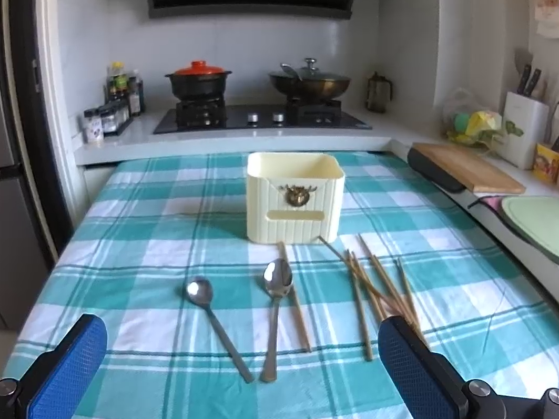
The cream utensil holder seen at (294, 192): how wide? Answer in cm.
Answer:
About 15.8 centimeters
Could you figure out which of the cream utensil holder seen at (294, 192) and the metal spoon seen at (200, 291) is farther away?
Answer:
The cream utensil holder
Give me the direct distance from the metal spoon seen at (200, 291) to the cream utensil holder seen at (294, 192). Answer in cm.
Answer:
About 21.2 centimeters
